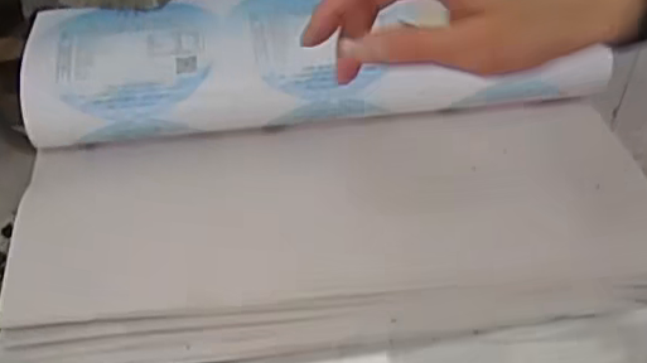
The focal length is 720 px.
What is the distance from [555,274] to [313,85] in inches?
9.59

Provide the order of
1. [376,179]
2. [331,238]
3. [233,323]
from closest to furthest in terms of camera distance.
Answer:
[233,323] < [331,238] < [376,179]

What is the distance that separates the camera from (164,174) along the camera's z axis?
582 millimetres

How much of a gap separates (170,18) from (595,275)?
410mm

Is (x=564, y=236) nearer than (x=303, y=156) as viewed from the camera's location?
Yes

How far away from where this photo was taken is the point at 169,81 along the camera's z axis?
58.4 centimetres

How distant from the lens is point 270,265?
50.3 centimetres

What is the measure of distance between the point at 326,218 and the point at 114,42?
23.4cm

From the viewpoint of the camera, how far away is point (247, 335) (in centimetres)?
46.7

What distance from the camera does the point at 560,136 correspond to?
59.8 centimetres

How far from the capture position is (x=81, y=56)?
592mm

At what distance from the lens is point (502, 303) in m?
0.496

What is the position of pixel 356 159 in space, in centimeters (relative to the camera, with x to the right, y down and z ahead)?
(2.7, -1.7, 59.2)

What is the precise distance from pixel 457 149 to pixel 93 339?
0.322m

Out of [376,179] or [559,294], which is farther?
[376,179]

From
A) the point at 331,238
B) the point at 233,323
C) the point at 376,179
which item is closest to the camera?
the point at 233,323

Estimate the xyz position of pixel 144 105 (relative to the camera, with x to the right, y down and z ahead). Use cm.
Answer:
(-14.4, -6.0, 58.4)

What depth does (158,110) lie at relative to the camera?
1.927 feet

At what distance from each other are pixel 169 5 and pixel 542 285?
0.402 m

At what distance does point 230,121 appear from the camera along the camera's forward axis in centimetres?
60.7

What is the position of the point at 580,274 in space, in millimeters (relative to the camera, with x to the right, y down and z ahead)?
(188, 68, 516)

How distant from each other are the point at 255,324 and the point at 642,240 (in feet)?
0.969
